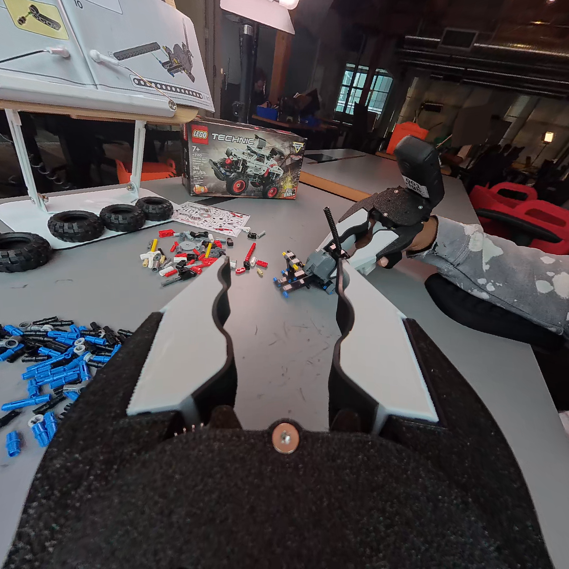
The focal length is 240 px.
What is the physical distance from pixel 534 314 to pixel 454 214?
19.62 inches

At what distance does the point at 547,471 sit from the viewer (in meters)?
0.196

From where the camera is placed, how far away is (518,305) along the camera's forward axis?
1.115 feet

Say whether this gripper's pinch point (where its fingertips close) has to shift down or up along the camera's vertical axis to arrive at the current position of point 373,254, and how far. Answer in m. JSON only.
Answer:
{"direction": "up", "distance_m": 0.024}

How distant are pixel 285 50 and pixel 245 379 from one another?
15.308 feet

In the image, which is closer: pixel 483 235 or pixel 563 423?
pixel 563 423

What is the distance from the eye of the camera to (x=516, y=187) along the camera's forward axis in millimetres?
1095

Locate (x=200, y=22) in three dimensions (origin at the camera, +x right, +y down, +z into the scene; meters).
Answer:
(-1.206, -3.768, 3.428)

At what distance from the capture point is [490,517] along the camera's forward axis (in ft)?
0.145

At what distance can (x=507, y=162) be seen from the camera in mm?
2709

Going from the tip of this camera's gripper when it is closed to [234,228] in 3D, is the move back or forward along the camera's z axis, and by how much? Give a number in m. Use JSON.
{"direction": "forward", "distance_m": 0.283}

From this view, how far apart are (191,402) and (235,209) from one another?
1.612 ft

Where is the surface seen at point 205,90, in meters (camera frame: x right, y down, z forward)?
(-0.136, -0.332, 0.410)

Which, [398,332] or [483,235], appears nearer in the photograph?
[398,332]

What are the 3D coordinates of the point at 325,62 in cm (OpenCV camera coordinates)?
(74.8, -408.5, 438.5)

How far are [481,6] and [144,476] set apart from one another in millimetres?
7134

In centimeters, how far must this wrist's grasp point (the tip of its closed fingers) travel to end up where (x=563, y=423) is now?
33.3

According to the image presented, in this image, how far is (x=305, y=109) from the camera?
3.273m

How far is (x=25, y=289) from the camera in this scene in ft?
0.791

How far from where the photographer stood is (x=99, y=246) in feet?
1.051

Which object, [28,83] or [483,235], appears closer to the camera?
[28,83]

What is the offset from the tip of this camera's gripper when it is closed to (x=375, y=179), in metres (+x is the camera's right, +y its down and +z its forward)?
(0.351, -0.392, 0.770)

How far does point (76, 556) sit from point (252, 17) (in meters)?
0.811

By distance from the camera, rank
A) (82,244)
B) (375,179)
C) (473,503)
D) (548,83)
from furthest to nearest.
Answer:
(548,83) > (375,179) > (82,244) > (473,503)

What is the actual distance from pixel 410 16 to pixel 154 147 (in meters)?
5.598

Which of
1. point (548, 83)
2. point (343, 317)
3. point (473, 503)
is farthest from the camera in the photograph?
point (548, 83)

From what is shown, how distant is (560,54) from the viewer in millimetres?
3981
